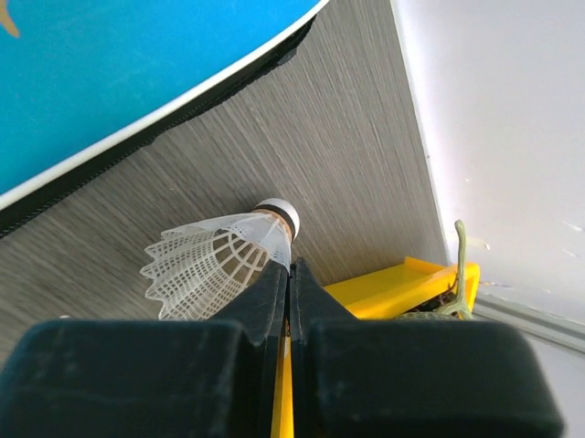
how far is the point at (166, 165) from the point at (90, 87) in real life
4.7 cm

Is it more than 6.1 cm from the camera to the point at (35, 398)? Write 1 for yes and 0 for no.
0

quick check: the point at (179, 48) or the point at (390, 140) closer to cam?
the point at (179, 48)

